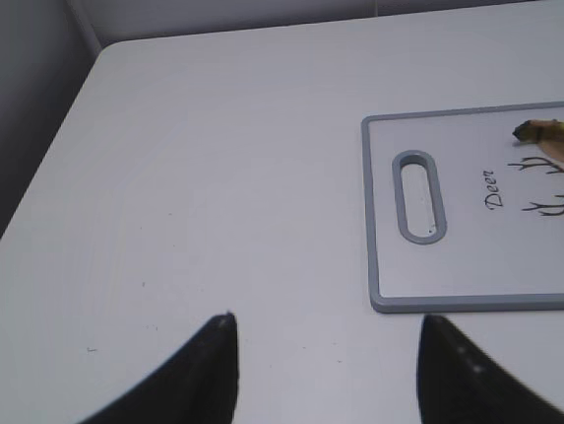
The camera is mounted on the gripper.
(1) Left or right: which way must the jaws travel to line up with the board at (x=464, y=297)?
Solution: Right
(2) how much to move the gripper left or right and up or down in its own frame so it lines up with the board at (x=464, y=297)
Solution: Right 0.106 metres, down 0.107 metres
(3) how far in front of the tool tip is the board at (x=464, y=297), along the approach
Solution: About 0.219 metres
